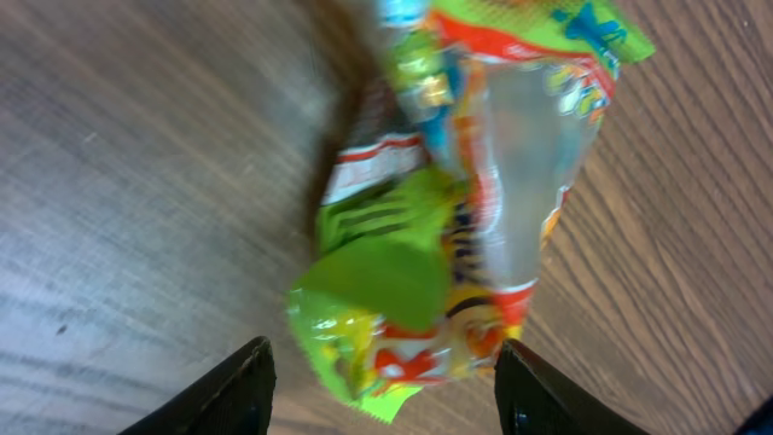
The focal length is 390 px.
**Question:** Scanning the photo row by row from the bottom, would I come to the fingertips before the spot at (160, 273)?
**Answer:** yes

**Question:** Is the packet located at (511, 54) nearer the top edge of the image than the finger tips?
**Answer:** yes

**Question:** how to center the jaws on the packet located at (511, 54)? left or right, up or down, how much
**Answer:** 3.4 cm to the right, then 6.7 cm up

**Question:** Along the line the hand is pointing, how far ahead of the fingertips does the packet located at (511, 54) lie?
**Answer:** 4.0 cm

